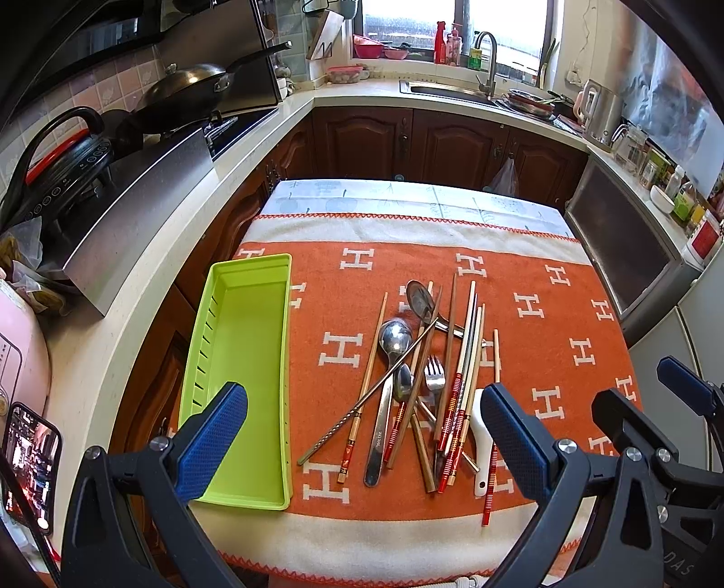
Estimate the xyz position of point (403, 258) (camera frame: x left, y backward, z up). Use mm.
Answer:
(-65, -410, 74)

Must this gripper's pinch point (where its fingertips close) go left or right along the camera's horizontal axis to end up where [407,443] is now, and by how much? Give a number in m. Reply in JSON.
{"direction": "right", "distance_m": 0.048}

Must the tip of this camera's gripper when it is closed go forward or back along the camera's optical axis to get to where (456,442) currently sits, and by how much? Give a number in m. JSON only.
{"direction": "forward", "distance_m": 0.110}

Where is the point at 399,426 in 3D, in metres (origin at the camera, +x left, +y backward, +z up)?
(-0.041, -0.268, -0.123)

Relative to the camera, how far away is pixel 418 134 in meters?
0.842

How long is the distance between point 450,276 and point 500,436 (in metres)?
0.326

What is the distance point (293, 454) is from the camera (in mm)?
252

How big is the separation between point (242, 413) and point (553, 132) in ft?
3.954

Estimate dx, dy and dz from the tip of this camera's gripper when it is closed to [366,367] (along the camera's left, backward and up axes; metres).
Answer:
(-0.008, -0.177, -0.032)

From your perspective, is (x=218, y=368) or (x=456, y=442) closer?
(x=456, y=442)

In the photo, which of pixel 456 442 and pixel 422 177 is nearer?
pixel 456 442

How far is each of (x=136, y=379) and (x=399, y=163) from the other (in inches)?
40.59

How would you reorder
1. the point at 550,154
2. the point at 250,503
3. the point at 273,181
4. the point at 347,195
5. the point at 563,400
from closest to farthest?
the point at 250,503 < the point at 563,400 < the point at 347,195 < the point at 273,181 < the point at 550,154

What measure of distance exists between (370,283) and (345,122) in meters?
0.774

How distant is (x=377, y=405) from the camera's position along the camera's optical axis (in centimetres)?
28.4

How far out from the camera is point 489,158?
0.868 m

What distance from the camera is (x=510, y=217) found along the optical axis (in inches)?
19.33

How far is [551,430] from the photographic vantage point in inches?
9.87

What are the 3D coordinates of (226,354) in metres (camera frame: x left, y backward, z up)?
(0.165, -0.313, -0.058)

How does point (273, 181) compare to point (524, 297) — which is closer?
point (524, 297)

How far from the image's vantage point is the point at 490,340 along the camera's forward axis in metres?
0.327

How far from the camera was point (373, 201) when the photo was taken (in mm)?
504

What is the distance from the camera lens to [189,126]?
563 millimetres

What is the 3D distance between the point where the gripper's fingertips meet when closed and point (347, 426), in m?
0.167

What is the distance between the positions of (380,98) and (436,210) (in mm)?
585

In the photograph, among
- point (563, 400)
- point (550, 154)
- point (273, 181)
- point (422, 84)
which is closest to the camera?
point (563, 400)

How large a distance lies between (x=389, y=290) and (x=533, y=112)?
1.133 m
